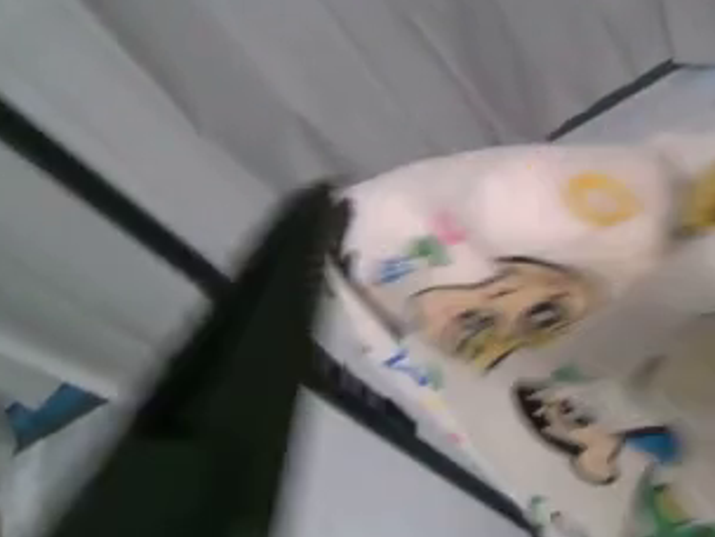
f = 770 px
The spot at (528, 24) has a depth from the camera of 4 ft.
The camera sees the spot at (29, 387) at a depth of 6 ft.
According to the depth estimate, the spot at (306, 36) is 4 ft from the camera.
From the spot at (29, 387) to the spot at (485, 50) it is 4 ft.
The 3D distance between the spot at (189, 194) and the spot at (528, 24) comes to 2 ft.
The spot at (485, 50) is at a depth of 4 ft.
